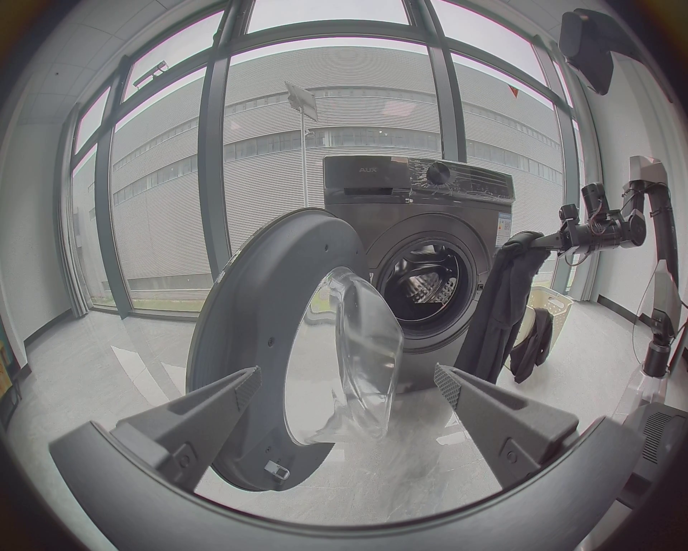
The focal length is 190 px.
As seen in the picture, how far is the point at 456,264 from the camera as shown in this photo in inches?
21.69

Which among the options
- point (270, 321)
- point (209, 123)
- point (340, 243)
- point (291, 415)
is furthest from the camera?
point (209, 123)

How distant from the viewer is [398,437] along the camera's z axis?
0.498m

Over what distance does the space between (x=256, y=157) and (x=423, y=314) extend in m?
1.238

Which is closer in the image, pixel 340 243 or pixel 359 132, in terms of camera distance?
pixel 340 243

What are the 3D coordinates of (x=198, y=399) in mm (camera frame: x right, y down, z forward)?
(-58, 49, 54)

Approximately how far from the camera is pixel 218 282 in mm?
125

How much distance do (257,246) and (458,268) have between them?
60.1cm

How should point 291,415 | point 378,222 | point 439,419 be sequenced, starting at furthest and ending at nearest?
point 439,419 → point 378,222 → point 291,415

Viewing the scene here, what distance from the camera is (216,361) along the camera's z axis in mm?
113

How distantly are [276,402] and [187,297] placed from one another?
5.166ft

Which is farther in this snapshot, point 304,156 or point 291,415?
point 304,156

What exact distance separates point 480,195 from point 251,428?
0.665 meters

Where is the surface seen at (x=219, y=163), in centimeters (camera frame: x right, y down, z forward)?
(-77.4, -69.9, 91.9)

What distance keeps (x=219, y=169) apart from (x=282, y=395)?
1304 mm

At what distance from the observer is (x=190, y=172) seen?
87.0cm

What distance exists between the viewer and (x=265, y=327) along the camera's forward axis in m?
0.141

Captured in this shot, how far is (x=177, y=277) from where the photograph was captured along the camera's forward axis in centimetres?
113.4

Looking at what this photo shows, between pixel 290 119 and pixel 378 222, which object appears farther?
pixel 290 119

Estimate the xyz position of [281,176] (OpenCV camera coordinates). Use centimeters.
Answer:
(-37.3, -59.0, 100.6)

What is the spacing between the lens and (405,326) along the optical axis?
0.609 metres

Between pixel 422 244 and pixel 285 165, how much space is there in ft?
3.095

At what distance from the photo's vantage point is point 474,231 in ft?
1.550
